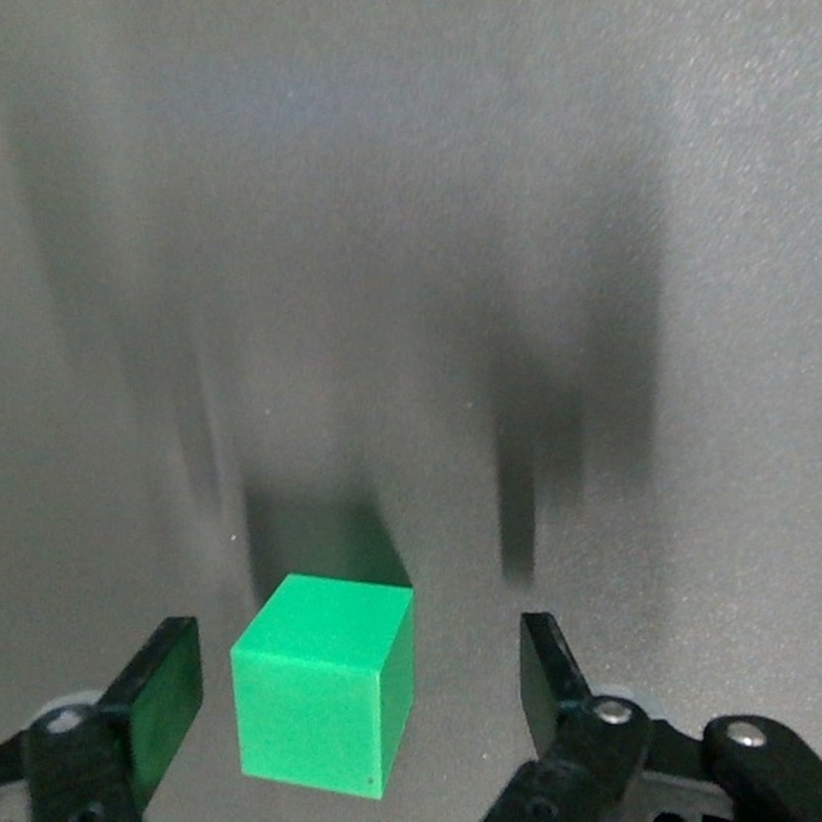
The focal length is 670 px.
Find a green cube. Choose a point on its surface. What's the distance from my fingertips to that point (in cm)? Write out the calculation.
Where the fingertips would meet: at (361, 668), depth ≈ 16.4 cm
Green cube: at (323, 662), depth ≈ 14.3 cm
Ahead = object depth − fingertip depth = 14.3 − 16.4 = -2.1 cm
Right of the fingertips ≈ -0.7 cm
Down from the fingertips ≈ -0.9 cm
Straight-line distance = √(ahead² + right² + down²) = √((-2.1)² + (-0.7)² + (-0.9)²) = 2.4 cm
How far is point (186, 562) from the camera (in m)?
0.185
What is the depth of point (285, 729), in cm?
14.7
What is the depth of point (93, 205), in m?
0.163
